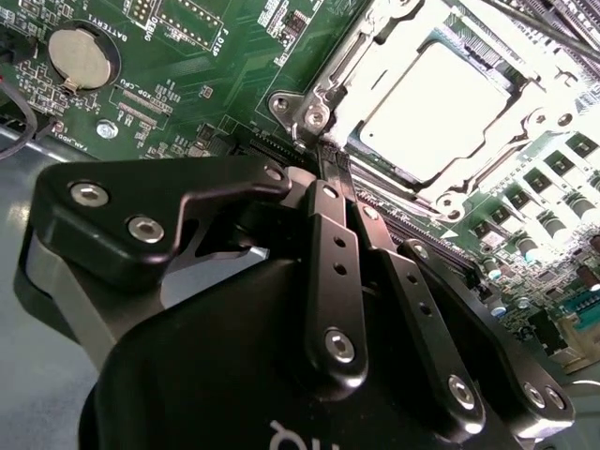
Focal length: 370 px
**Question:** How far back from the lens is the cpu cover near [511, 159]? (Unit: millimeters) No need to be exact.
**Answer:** About 150 mm

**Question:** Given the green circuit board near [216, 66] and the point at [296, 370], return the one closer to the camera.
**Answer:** The point at [296, 370]

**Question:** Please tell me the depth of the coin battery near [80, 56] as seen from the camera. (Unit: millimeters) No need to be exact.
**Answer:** About 124 mm

